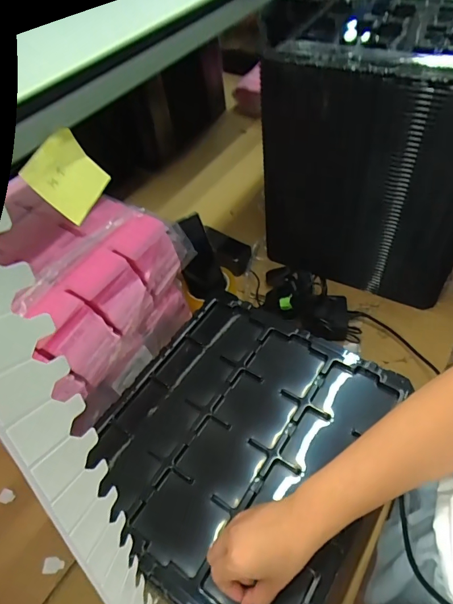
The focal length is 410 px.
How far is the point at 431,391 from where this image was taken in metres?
0.365

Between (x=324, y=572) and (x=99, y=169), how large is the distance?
0.544 m

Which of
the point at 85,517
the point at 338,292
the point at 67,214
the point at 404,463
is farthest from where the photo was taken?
the point at 338,292

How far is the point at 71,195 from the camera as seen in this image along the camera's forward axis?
478 mm

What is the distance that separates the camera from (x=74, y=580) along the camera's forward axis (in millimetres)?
561

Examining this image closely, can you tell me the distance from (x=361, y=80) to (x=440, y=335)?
0.449 metres

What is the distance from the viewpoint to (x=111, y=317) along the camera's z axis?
1.906ft

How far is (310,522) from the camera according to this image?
381 mm

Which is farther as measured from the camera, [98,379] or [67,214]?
[98,379]

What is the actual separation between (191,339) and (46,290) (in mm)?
219

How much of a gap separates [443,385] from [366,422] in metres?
0.195

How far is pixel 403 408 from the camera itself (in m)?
0.375

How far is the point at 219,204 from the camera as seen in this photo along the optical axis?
147.1 centimetres

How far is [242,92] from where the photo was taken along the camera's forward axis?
1.472 metres

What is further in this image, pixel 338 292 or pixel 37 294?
pixel 338 292

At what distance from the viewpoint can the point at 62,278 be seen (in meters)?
0.553

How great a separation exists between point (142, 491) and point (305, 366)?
0.278m

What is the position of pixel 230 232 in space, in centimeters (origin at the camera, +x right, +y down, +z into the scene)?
(1.0, -18.2, 107.0)

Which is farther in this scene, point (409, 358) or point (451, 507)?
point (409, 358)

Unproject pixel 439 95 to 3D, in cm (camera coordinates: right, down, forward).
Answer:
(26.4, -25.6, 50.5)

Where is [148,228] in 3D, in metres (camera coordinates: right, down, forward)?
(-0.114, -0.108, 0.604)

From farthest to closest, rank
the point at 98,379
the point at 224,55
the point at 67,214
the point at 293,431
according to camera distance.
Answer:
the point at 224,55, the point at 98,379, the point at 293,431, the point at 67,214

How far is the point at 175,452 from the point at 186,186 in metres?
1.049
